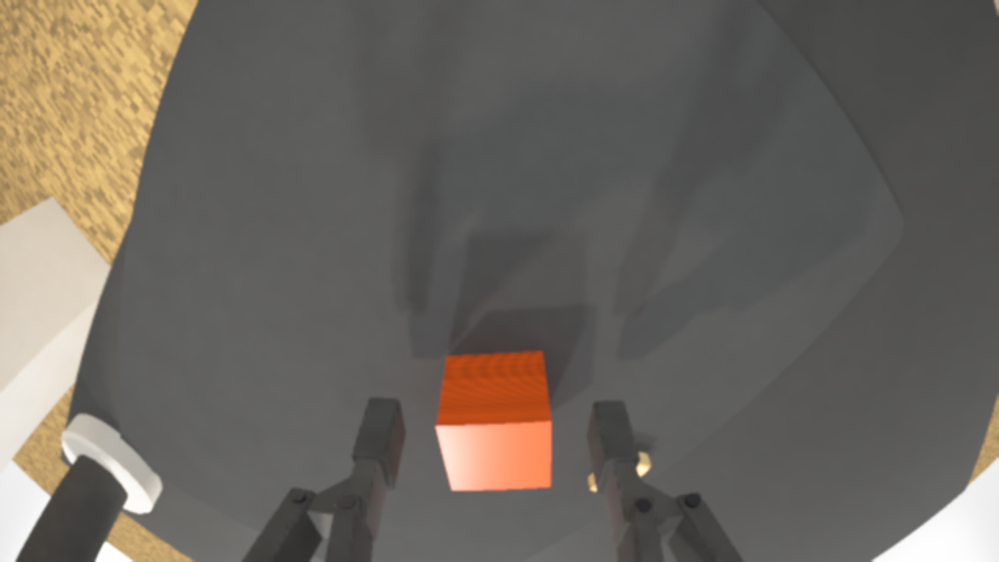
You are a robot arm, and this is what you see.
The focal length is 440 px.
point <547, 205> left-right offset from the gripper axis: Right by 1.6 cm.
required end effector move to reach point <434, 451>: Left by 3.0 cm; down by 5.3 cm; forward by 2.7 cm.
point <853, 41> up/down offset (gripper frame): Up by 13.9 cm.
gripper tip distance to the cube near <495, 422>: 1.2 cm.
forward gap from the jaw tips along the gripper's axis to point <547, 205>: 2.8 cm.
